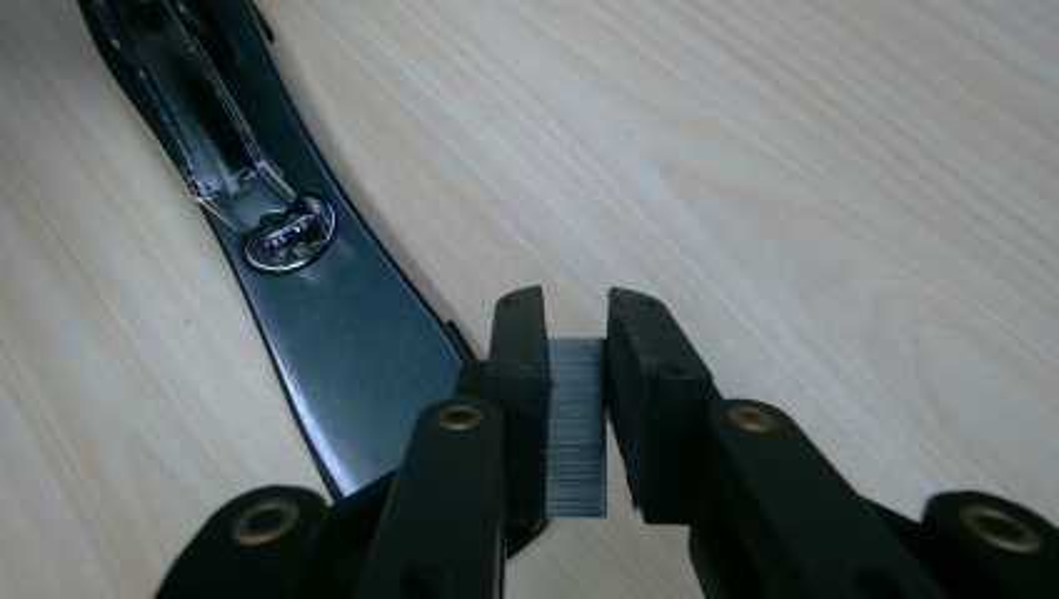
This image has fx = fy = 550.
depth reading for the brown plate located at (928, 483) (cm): Not found.
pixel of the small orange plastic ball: No small orange plastic ball in this image.
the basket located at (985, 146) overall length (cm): Not in this picture.
staple plate (x, y): (290, 233)
